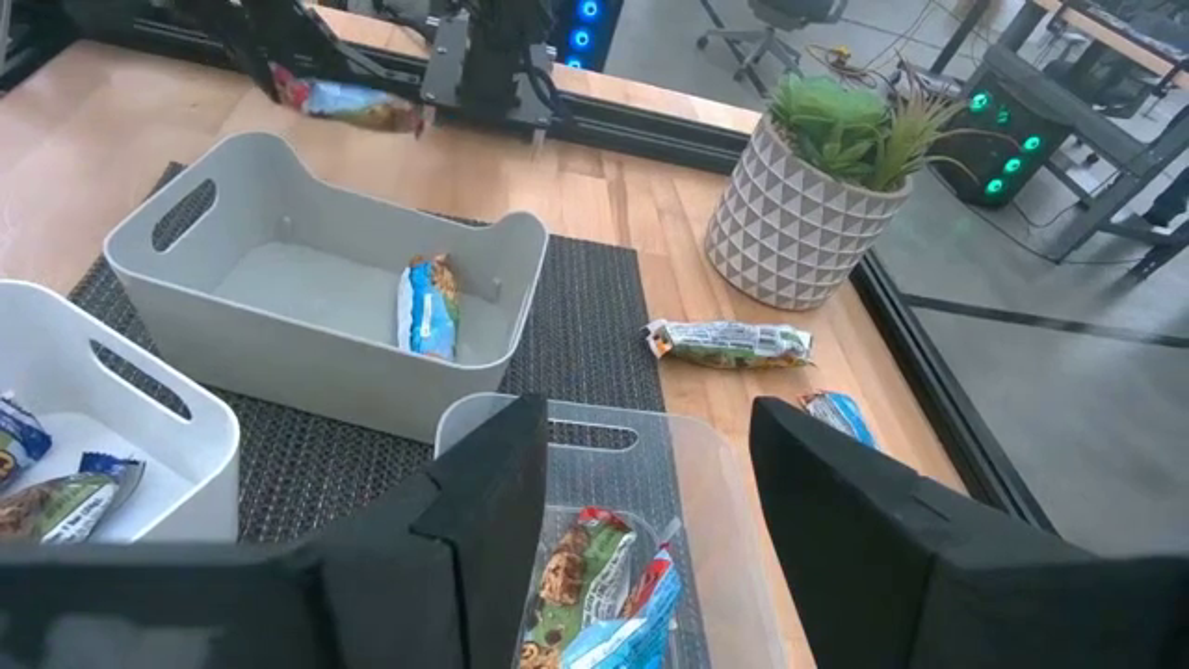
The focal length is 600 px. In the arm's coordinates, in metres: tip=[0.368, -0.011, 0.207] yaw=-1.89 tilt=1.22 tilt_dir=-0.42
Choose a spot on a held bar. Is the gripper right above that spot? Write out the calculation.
Held bar: pixel (344, 103)
Spot straight below the gripper: below the picture
Gap right in the picture ≈ -0.168 m
Gap up in the picture ≈ 0.365 m
Picture right, in the arm's axes = (cos(yaw), sin(yaw)) = (cos(-1.89), sin(-1.89)) = (-0.314, -0.949)
Picture up, in the arm's axes = (-sin(yaw), cos(yaw)) = (0.949, -0.314)
Move = gap right × picture right + gap up × picture up = -0.168 × (-0.314, -0.949) + 0.365 × (0.949, -0.314) = (0.399, 0.045) m
Goal = tip + move = (0.368, -0.011) + (0.399, 0.045) = (0.767, 0.034) m
Length of the move = √(0.399² + 0.045²) = 0.402 m
Lined up (within 0.02 m)? 0.402 ≥ 0.02, so no
